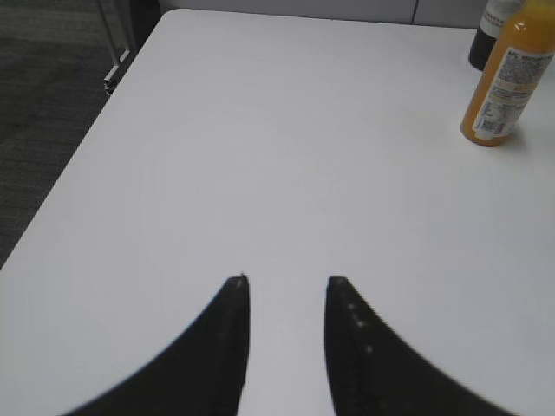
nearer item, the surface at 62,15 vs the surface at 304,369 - the surface at 304,369
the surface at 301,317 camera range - 36 cm
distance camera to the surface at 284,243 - 41 cm
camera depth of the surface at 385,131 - 51 cm
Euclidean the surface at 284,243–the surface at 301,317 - 8 cm
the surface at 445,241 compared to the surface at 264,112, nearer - the surface at 445,241
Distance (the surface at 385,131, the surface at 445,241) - 16 cm
